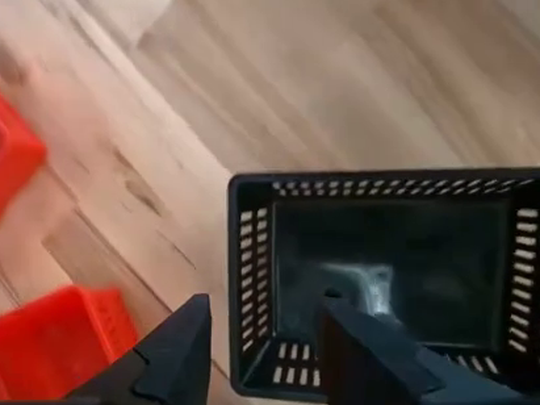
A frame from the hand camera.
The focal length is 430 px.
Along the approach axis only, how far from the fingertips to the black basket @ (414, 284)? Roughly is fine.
Close to 0.12 m.
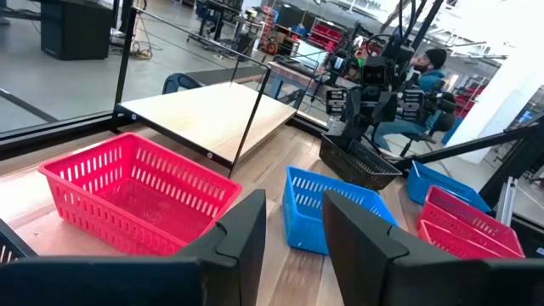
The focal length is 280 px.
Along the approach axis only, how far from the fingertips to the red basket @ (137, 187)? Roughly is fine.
Close to 0.20 m.
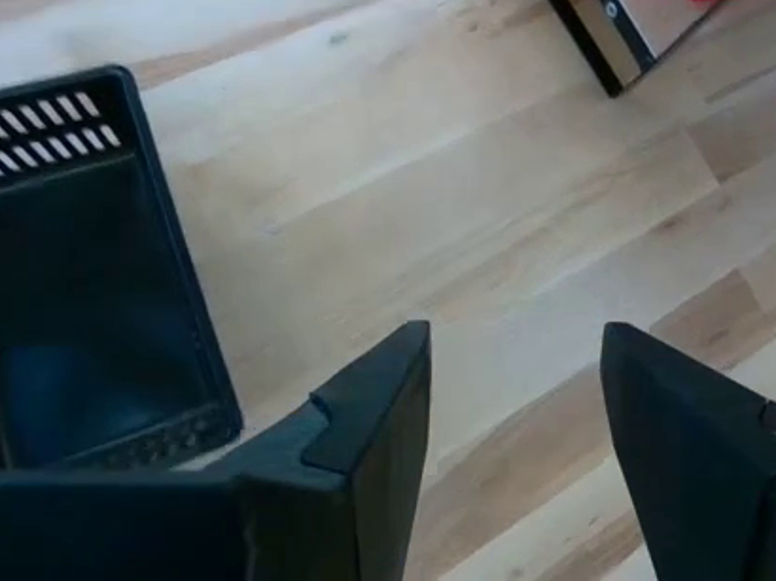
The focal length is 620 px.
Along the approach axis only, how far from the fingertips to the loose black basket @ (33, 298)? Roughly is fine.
Close to 0.15 m.
